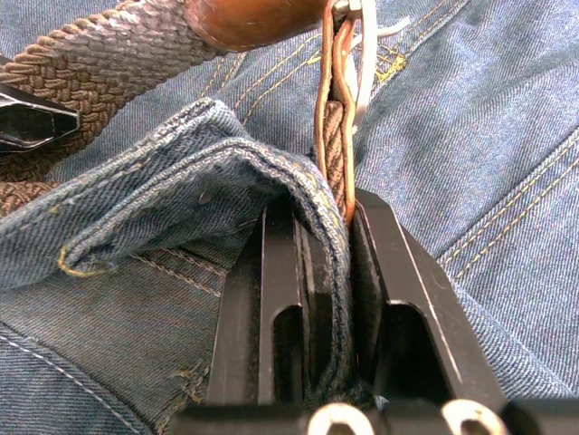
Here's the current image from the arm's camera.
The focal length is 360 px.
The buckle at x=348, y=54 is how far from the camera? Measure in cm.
Looks like 7.7 cm.
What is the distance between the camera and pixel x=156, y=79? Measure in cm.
Maybe 11.9 cm.
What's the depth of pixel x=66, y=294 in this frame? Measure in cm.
It's roughly 11.2 cm from the lens.
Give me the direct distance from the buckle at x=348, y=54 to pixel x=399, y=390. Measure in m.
About 0.067 m, straight-line.
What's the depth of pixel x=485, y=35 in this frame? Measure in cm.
It's 17.2 cm away.
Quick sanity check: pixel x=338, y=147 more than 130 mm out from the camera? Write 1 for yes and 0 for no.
0
